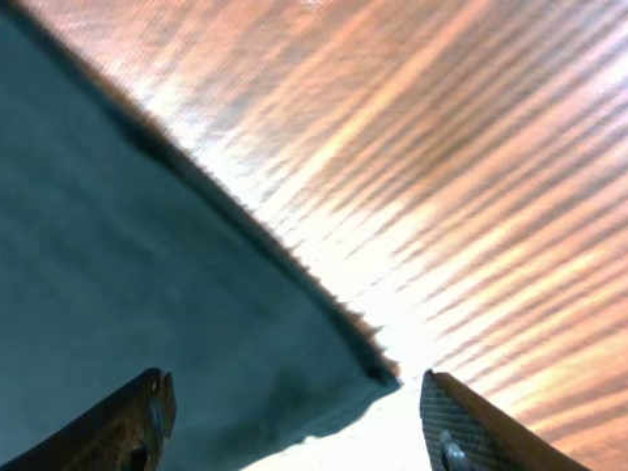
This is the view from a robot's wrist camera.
The distance from the camera to the spot at [93, 338] exceeds that to the spot at [343, 281] by 2.9 cm.
From where the picture was taken, the spot at [237, 250] is about 13.9 cm away.
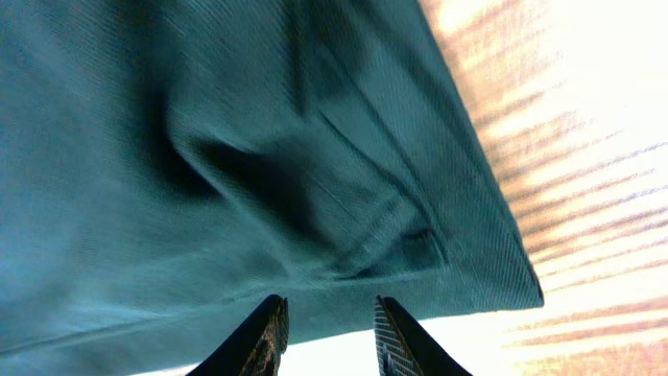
The distance from the camera to the spot at [436, 304] exceeds that to the spot at [129, 169] by 2.0 cm.
From where the picture was taken, the spot at [399, 342] is about 7.2 cm away.
